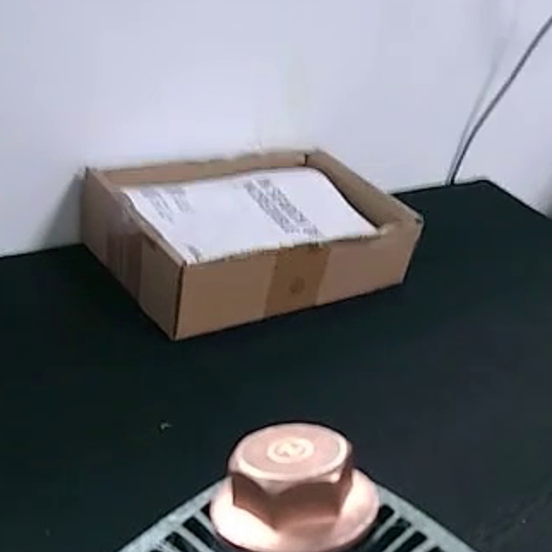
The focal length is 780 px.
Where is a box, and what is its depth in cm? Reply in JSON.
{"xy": [191, 299], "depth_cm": 46.2}
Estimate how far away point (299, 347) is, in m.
0.514
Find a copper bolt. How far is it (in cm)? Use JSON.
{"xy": [294, 504], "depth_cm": 10.6}
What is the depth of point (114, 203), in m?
0.485
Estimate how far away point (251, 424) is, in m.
0.436
